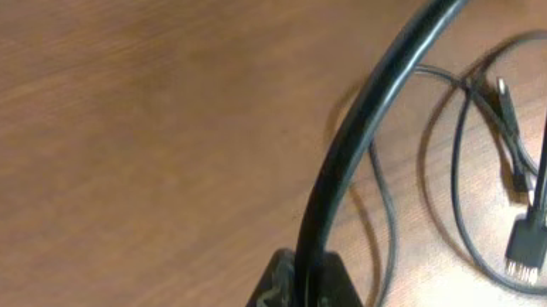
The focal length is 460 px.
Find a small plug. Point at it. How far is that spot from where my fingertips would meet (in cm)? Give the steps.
Where the fingertips would meet: at (310, 276), depth ≈ 9.5 cm
Small plug: at (530, 235), depth ≈ 38.6 cm
Forward = object depth - fingertip depth = 38.6 - 9.5 = 29.1 cm
Right of the fingertips ≈ 18.3 cm
Down from the fingertips ≈ 6.9 cm
Total distance = √(forward² + right² + down²) = √(29.1² + 18.3² + 6.9²) = 35.1 cm
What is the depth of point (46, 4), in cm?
30.8
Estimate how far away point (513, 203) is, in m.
0.397
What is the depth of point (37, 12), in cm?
30.6
